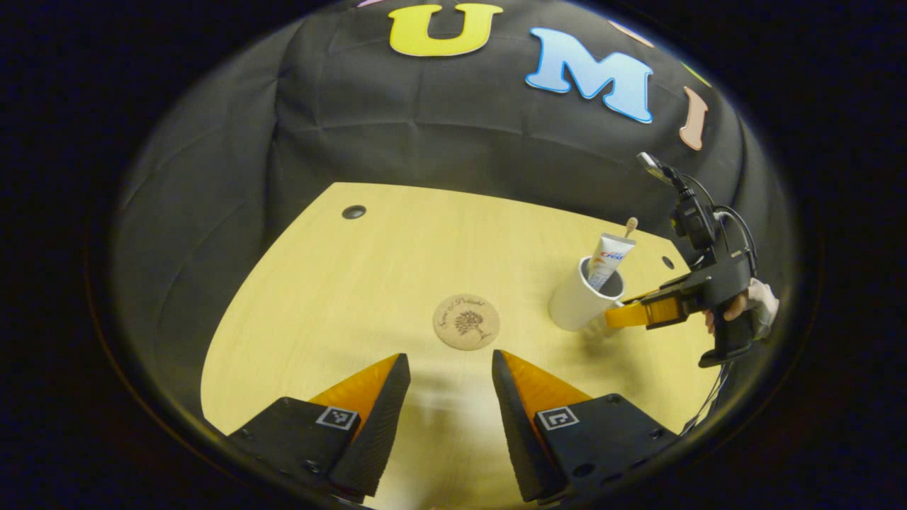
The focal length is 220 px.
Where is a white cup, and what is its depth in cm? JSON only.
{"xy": [577, 303], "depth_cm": 25.6}
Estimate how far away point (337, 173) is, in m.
0.673
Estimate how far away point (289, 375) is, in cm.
18.4
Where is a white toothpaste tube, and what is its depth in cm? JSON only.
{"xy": [615, 246], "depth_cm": 20.6}
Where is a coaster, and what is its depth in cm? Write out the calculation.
Pixel: (468, 321)
Opposite edges: (433, 322), (499, 322)
Span in pixels = 499 − 433 = 66 px
True span ≈ 8.8 cm
Depth = focal length × true span / span in pixels = 220 × 8.8 / 66 = 29.3 cm
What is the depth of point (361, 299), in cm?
29.4
